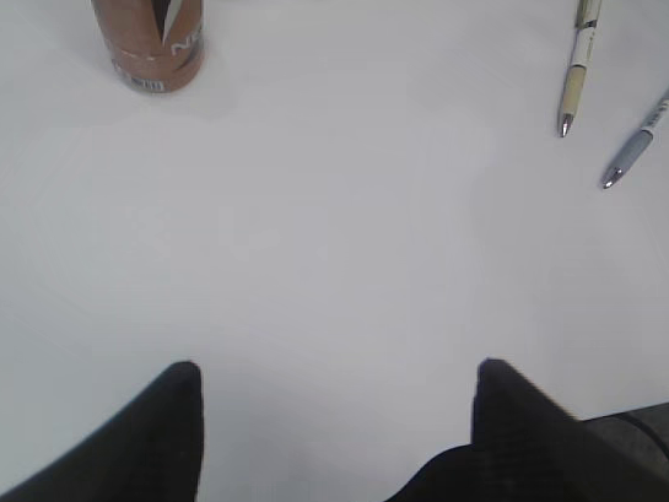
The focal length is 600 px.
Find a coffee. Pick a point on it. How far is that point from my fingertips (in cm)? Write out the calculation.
Where the fingertips would meet: at (339, 404), depth ≈ 12.0 cm
Coffee: at (150, 31), depth ≈ 30.9 cm
Forward = object depth − fingertip depth = 30.9 − 12.0 = 18.9 cm
Right of the fingertips ≈ -9.3 cm
Down from the fingertips ≈ -14.1 cm
Distance = √(forward² + right² + down²) = √(18.9² + (-9.3)² + (-14.1)²) = 25.3 cm
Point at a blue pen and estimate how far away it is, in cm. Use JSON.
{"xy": [657, 122], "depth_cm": 45.9}
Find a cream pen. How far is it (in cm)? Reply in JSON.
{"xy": [582, 47], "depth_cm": 45.3}
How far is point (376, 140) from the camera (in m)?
0.411
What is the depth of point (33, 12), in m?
0.377
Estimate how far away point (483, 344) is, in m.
0.403
